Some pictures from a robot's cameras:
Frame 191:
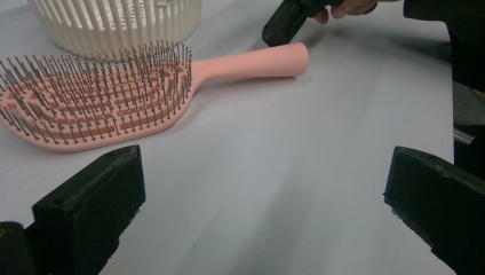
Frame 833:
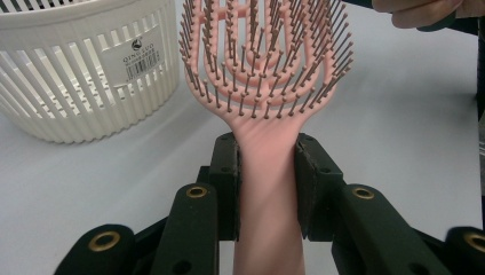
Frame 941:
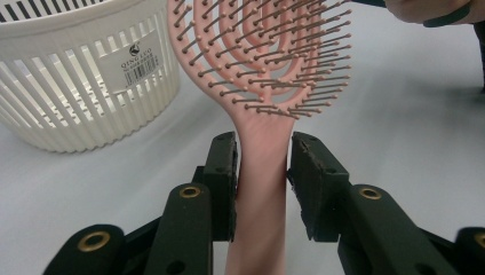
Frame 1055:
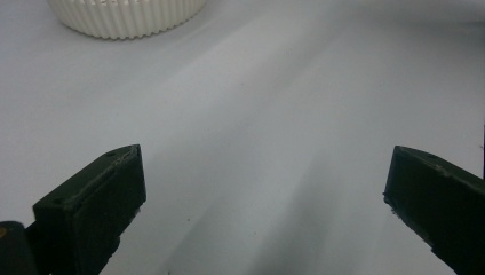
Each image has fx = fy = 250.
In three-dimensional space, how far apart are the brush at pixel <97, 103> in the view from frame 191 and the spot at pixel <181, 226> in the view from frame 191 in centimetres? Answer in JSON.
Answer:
{"estimate_cm": 10.4}
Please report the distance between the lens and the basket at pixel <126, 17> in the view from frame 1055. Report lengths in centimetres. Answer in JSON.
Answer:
{"estimate_cm": 19.6}
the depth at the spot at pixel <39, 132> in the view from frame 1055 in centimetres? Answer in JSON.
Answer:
{"estimate_cm": 15.4}
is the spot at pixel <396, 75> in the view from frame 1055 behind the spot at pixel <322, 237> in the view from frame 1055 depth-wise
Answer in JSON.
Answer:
{"estimate": true}
